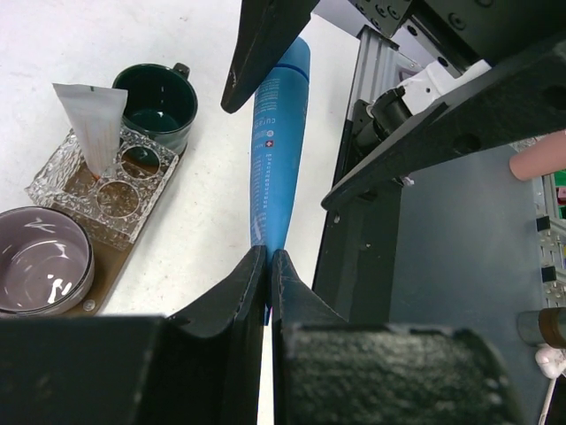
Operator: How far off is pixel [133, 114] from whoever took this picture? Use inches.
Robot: 17.1 inches.
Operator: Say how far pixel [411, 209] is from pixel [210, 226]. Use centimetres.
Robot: 36.9 centimetres.
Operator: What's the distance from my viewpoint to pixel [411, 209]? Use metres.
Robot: 0.630 metres.
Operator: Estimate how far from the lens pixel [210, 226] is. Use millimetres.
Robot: 469 millimetres.
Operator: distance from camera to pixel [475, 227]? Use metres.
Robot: 0.687 metres.
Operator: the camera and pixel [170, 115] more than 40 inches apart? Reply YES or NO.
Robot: NO.
